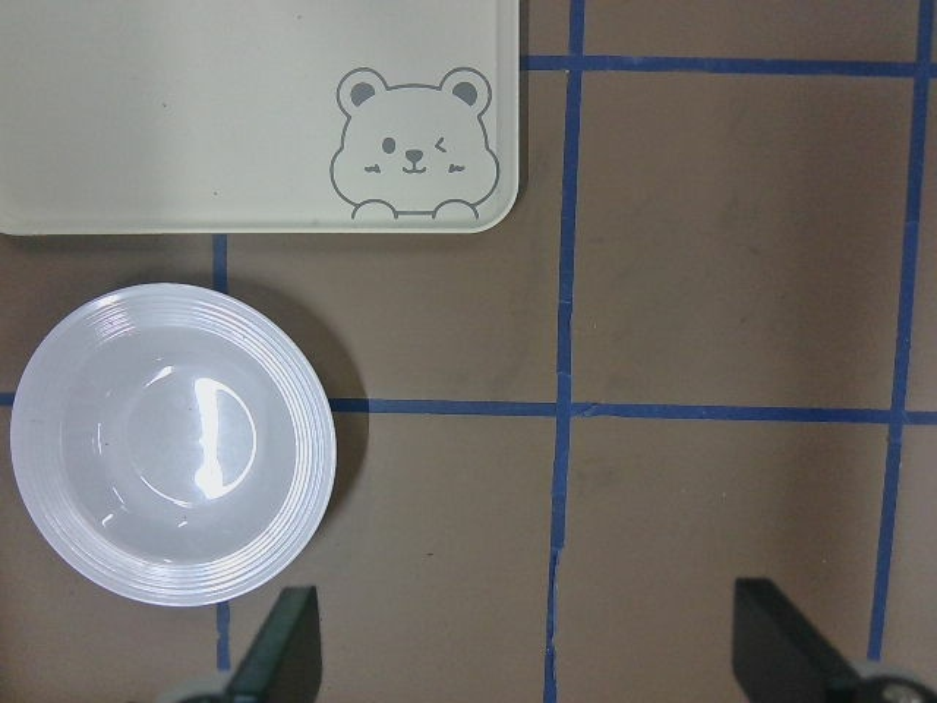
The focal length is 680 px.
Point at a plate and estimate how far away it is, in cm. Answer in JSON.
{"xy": [169, 444], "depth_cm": 48.7}
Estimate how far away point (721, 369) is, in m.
0.482
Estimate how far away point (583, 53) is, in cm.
46.0
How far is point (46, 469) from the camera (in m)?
0.467
